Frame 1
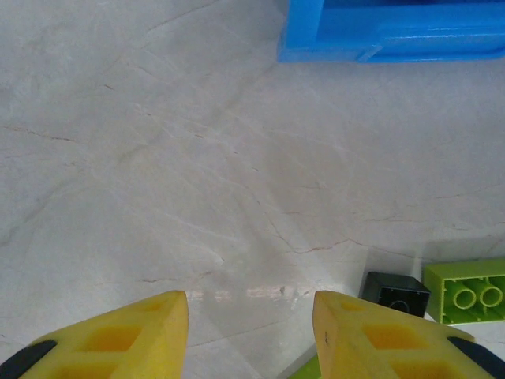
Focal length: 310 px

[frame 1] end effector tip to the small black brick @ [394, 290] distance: 12.5 centimeters
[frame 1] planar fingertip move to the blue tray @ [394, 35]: Right: 6.0 centimeters, up: 7.4 centimeters
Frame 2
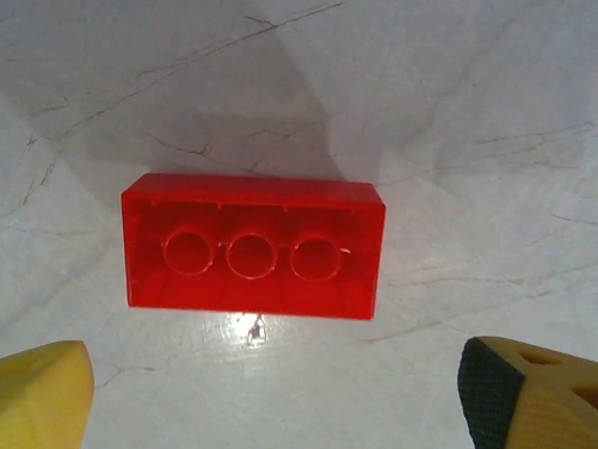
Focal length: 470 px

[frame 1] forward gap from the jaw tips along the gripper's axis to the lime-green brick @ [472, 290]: 7.4 centimeters
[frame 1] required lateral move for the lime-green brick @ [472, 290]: Right
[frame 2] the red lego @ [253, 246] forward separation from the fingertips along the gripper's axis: 3.1 centimeters
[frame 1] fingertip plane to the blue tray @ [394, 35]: 7.4 centimeters
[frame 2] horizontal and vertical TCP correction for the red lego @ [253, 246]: Left: 0.5 centimeters, up: 0.7 centimeters
